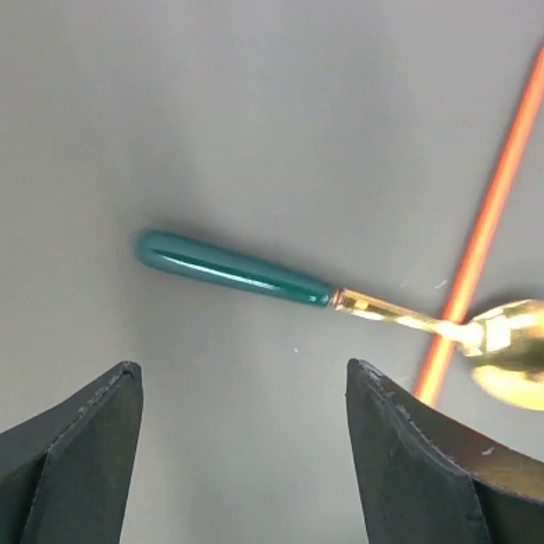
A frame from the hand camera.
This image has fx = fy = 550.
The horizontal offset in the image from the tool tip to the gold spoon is 12 cm right.
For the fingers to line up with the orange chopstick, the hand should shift 8 cm right.
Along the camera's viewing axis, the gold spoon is 22 cm out.
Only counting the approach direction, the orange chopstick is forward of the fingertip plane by 5 cm.
